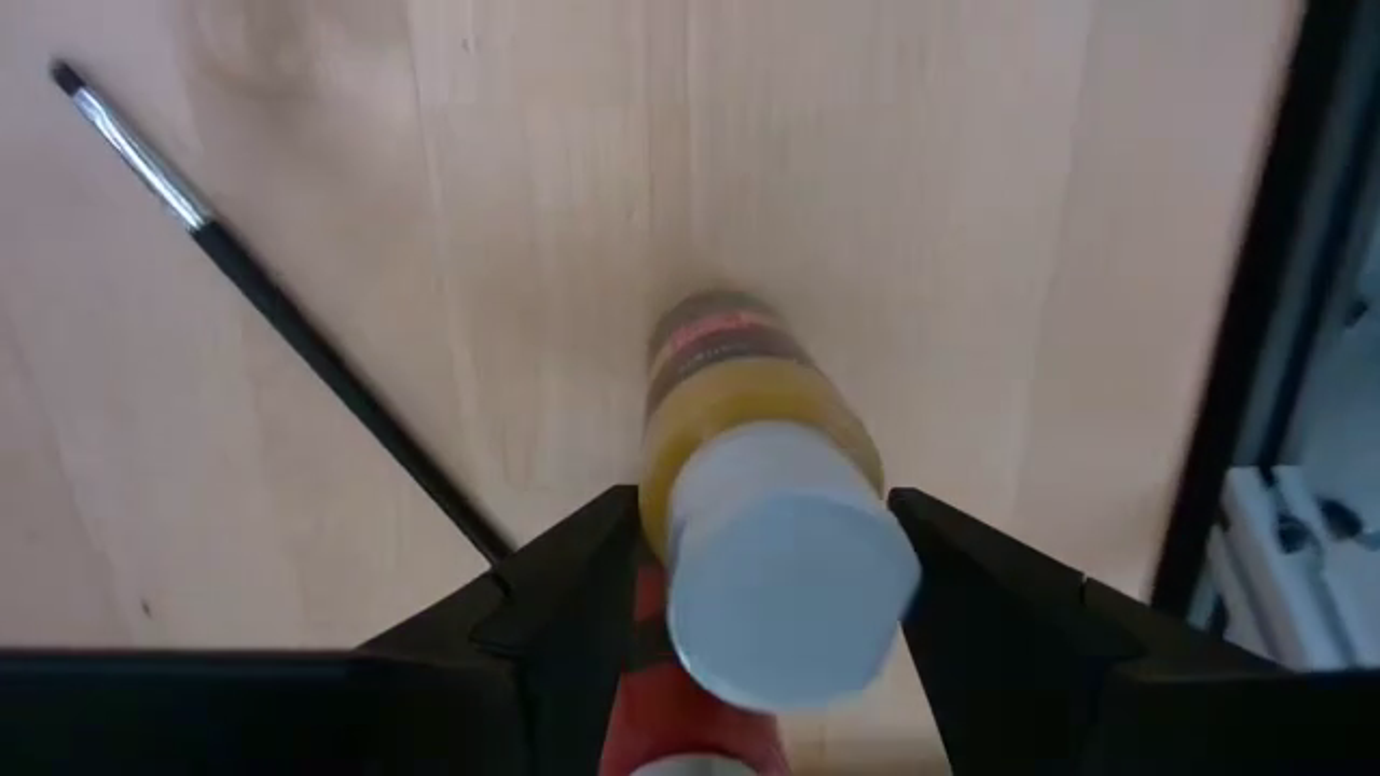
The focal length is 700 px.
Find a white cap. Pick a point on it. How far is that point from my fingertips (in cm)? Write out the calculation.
Where the fingertips would meet: pixel (761, 517), depth: about 11.0 cm
White cap: pixel (792, 557), depth: about 7.1 cm
Forward = object depth - fingertip depth = 7.1 - 11.0 = -3.9 cm
Right of the fingertips: about 0.0 cm
Down from the fingertips: about -0.2 cm
Straight-line distance = sqrt(forward^2 + right^2 + down^2) = sqrt((-3.9)^2 + 0.0^2 + (-0.2)^2) = 3.9 cm
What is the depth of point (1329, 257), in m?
0.167
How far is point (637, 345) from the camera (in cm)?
16.3
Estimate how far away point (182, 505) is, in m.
0.168
